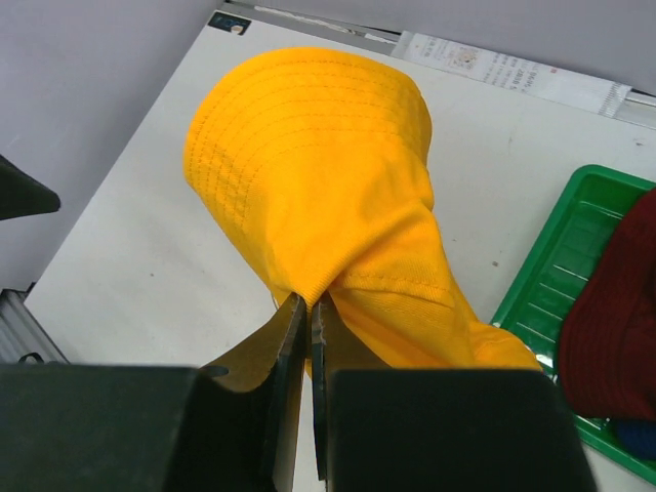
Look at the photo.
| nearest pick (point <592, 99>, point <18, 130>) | point <592, 99> |
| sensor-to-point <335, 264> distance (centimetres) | 13.1 |
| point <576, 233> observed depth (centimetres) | 44.4 |
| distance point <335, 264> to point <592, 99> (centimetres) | 52.5 |
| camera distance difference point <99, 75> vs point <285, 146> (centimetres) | 58.3 |
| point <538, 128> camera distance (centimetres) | 49.7 |
